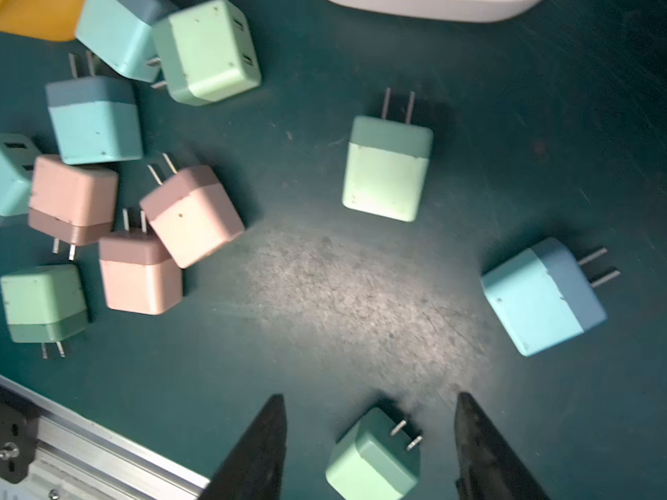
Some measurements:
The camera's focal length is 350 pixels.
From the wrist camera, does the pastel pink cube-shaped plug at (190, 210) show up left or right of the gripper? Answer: left
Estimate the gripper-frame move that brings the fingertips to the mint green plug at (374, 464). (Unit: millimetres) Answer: 2mm to the right, 119mm down, 62mm forward
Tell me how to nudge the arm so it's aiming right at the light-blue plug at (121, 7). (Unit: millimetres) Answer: 137mm to the left, 104mm up
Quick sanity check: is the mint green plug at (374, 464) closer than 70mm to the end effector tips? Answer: no
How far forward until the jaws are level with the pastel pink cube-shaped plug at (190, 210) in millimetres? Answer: approximately 121mm
